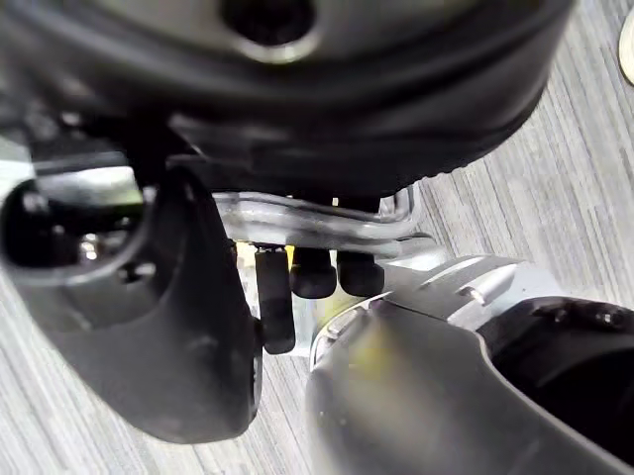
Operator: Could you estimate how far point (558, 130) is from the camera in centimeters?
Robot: 58.0
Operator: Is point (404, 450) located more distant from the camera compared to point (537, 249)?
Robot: no
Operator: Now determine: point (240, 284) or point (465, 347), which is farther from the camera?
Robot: point (465, 347)
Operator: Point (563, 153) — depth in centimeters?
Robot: 58.4
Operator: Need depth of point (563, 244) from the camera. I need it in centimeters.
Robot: 61.0
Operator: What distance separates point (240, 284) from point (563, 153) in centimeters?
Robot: 73.6
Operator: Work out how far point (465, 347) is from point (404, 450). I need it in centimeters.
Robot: 3.6
